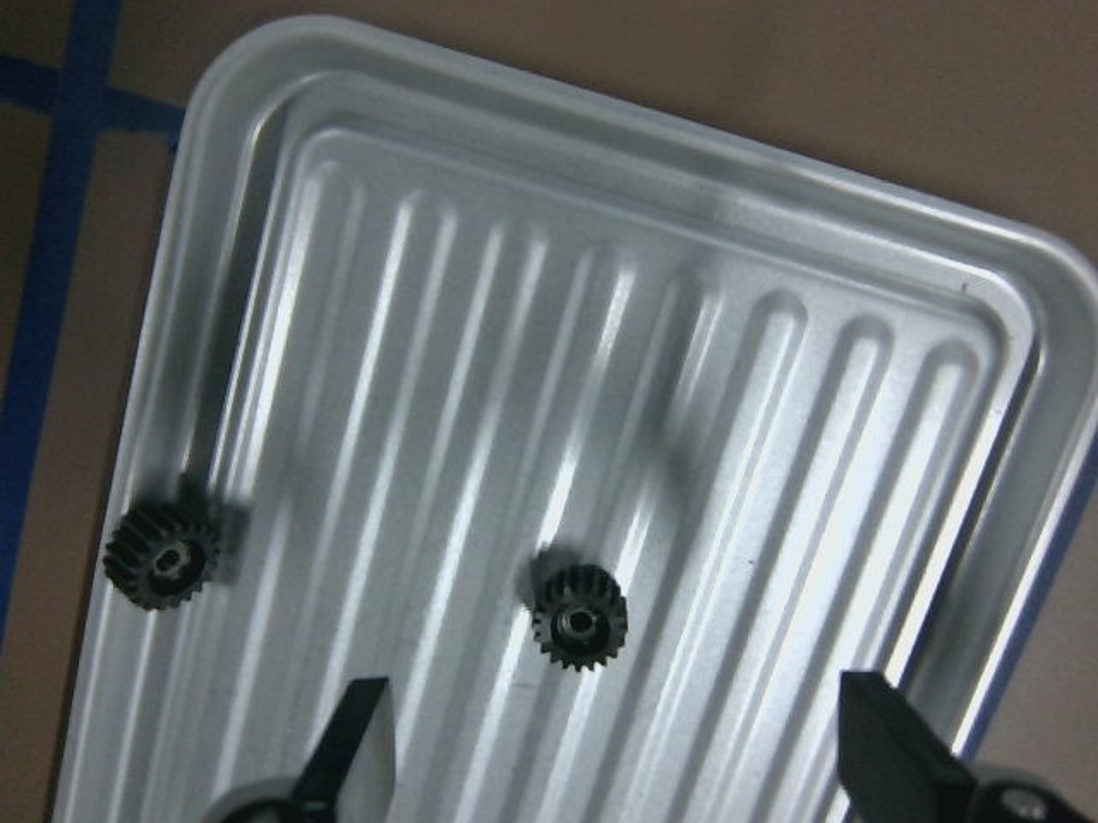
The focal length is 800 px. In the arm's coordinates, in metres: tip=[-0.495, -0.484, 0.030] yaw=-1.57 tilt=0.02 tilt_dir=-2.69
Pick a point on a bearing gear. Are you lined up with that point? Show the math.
Bearing gear: at (580, 624)
Going straight down, the gripper lands at: (604, 657)
Gap right in the picture ≈ -0.005 m
Gap up in the picture ≈ 0.006 m
Picture right, in the arm's axes = (cos(yaw), sin(yaw)) = (cos(-1.57), sin(-1.57)) = (0.001, -1.000)
Picture up, in the arm's axes = (-sin(yaw), cos(yaw)) = (1.000, 0.001)
Move = gap right × picture right + gap up × picture up = -0.005 × (0.001, -1.000) + 0.006 × (1.000, 0.001) = (0.006, 0.005) m
New position = tip + move = (-0.495, -0.484) + (0.006, 0.005) = (-0.489, -0.479) m
Distance to move = √(0.006² + 0.005²) = 0.008 m
Lined up (within 0.02 m)? 0.008 < 0.02, so yes
